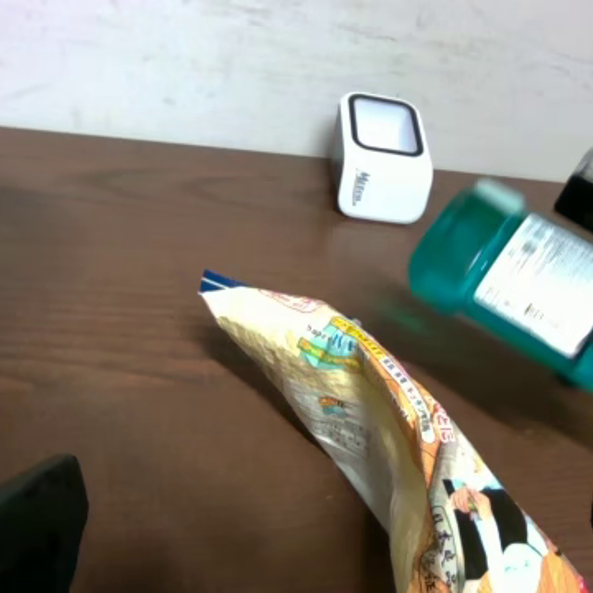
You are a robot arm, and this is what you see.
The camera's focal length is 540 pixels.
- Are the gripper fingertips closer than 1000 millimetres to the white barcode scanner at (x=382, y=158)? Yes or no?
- Yes.
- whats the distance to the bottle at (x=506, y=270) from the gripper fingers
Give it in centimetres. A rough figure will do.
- 18 centimetres.
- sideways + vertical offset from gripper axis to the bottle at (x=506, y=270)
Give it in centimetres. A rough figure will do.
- 8 centimetres to the right, 3 centimetres down.
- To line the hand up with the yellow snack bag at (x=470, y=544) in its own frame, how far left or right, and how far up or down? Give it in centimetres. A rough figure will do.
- 4 centimetres to the right, 6 centimetres down.
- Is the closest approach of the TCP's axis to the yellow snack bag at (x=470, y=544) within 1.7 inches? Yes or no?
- No.
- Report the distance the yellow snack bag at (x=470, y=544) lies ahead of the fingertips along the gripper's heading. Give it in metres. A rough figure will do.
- 0.04 metres.
